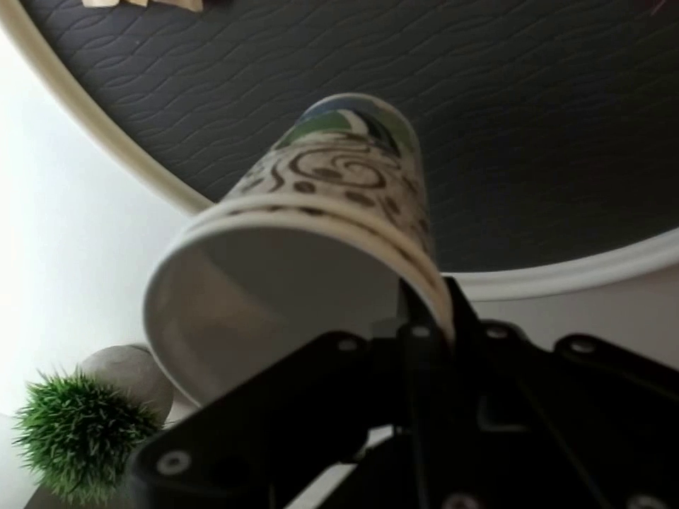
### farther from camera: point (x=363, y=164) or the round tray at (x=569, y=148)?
The round tray at (x=569, y=148)

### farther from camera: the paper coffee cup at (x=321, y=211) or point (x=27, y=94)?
Point (x=27, y=94)

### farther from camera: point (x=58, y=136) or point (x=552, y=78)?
Point (x=58, y=136)

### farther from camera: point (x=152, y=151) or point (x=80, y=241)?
Point (x=80, y=241)

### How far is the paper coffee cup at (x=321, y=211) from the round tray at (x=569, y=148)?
174 mm

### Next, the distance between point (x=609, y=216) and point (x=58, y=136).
326 mm

